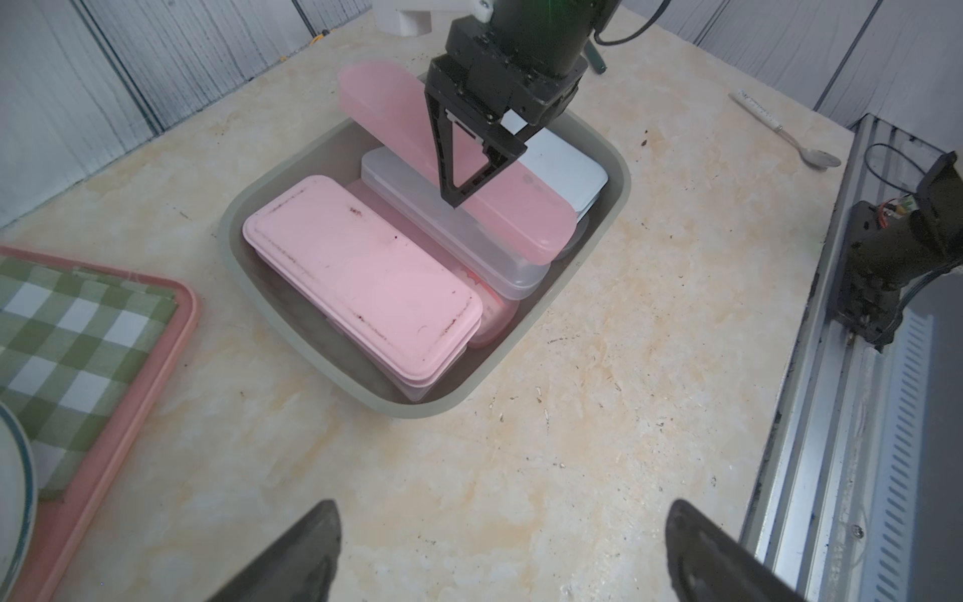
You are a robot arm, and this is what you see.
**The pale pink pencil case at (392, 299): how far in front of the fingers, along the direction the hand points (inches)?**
approximately 7.2 inches

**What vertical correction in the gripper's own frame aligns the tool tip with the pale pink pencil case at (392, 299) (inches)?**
down: 0.9 inches

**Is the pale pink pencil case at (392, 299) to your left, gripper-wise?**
yes

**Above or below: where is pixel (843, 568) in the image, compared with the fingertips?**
below

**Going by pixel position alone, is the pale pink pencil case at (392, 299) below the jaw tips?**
no

